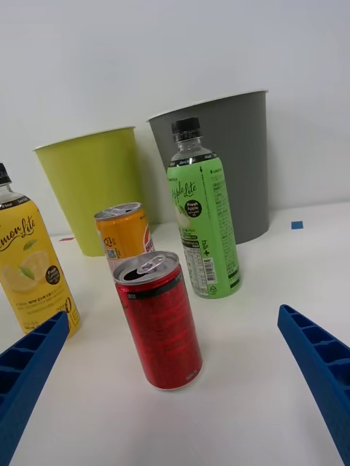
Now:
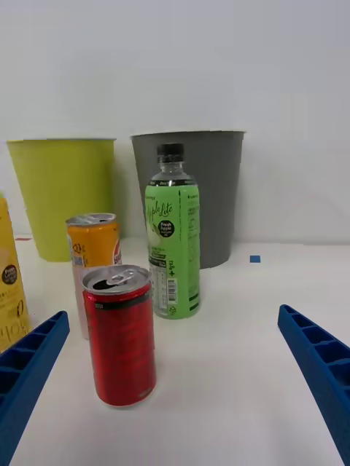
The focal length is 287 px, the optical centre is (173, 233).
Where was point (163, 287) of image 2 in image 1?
[200, 267]
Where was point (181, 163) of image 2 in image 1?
[198, 138]
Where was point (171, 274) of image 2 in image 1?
[206, 253]
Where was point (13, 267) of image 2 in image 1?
[55, 268]
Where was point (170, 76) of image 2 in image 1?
[179, 47]
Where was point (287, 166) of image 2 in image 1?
[320, 119]
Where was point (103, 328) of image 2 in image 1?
[140, 317]
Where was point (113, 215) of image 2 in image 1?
[138, 204]
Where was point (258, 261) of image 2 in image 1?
[300, 226]
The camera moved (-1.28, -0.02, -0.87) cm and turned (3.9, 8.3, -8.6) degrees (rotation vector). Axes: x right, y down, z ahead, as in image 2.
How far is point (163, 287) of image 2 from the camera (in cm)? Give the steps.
In image 1: (200, 267)
Lens distortion: small
Corrected for the turn = (200, 267) rotated by (-3.9, -8.3, 8.6) degrees = (152, 287)
Shift in x = 152 - 163 = -11 px
Pixels from centre = 152 - 173 = -21 px
Depth = (focal length × move right - pixels from centre × move ahead) / shift = (287 × (-1.28) - (-21) × (-0.87)) / (-11) = (-367.36 - 18.27) / (-11) = -385.63 / (-11) = 35.1 cm
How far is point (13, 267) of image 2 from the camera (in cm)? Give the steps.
In image 1: (55, 268)
Lens distortion: small
Corrected for the turn = (55, 268) rotated by (-3.9, -8.3, 8.6) degrees = (-4, 268)
Shift in x = -4 - 13 = -17 px
Pixels from centre = -4 - 173 = -177 px
Depth = (focal length × move right - pixels from centre × move ahead) / shift = (287 × (-1.28) - (-177) × (-0.87)) / (-17) = (-367.36 - 153.99) / (-17) = -521.35 / (-17) = 30.7 cm
